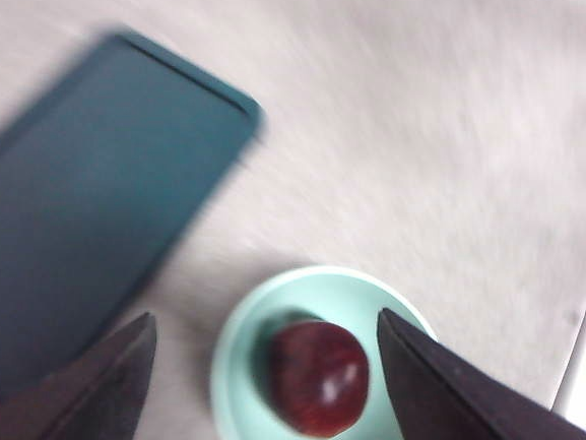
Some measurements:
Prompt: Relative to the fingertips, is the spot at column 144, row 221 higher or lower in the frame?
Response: higher

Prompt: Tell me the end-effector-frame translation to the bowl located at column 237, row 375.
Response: 19 mm to the left; 113 mm down; 115 mm forward

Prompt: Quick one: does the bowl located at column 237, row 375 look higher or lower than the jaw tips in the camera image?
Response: lower

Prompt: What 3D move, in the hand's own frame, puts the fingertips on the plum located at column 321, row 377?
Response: 25 mm to the right; 86 mm down; 81 mm forward

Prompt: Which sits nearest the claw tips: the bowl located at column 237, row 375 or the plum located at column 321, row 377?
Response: the plum

